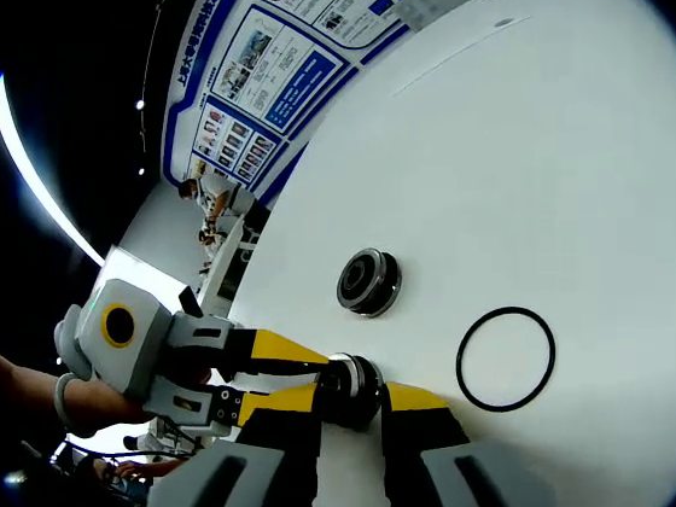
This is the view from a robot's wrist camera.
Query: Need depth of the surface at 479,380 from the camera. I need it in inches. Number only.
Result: 3.2
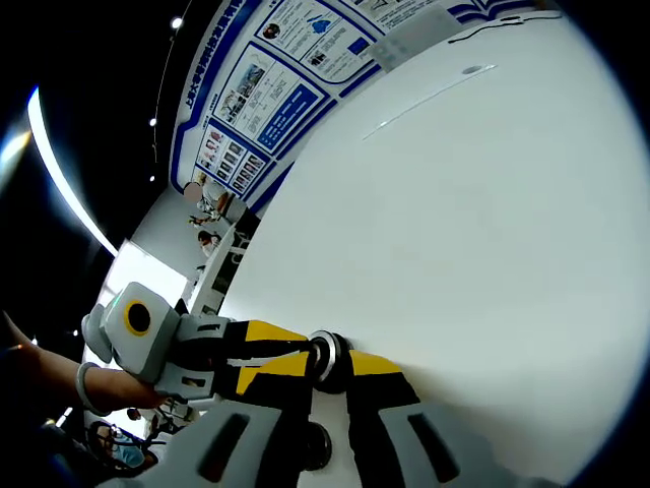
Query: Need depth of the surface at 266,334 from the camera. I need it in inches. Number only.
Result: 5.6
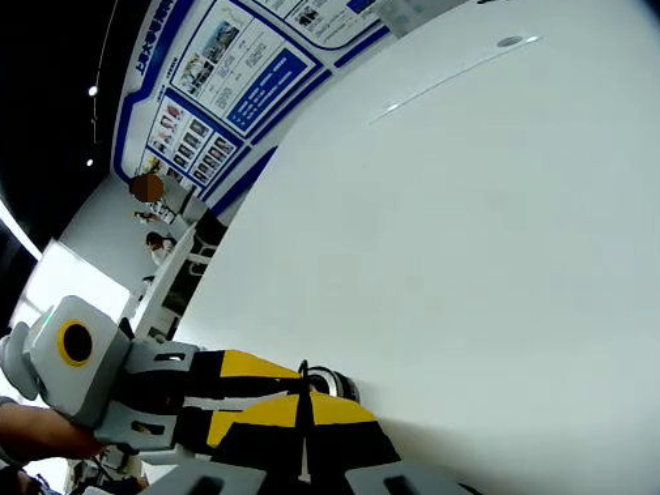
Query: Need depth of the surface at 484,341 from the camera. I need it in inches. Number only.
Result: 4.1
